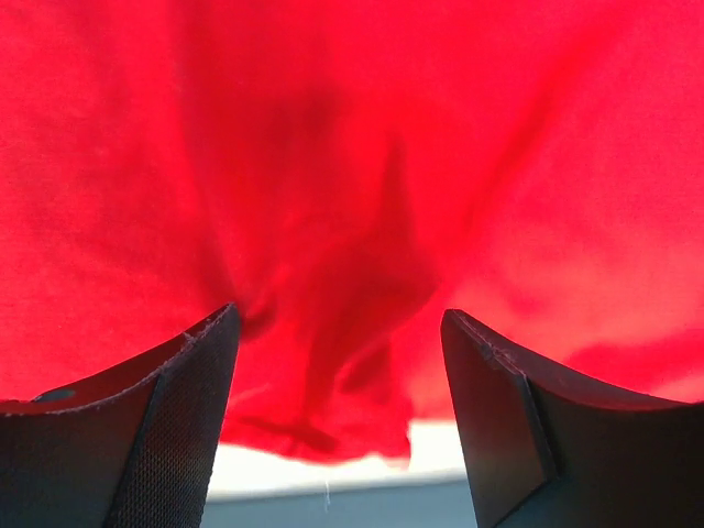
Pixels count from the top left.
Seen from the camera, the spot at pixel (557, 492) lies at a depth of 73 mm.
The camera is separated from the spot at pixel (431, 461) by 216 mm.
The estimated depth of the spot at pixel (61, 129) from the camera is 113 mm.
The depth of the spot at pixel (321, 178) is 135 mm.
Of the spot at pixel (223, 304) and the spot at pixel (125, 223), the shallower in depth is the spot at pixel (125, 223).
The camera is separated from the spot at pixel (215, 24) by 110 mm.
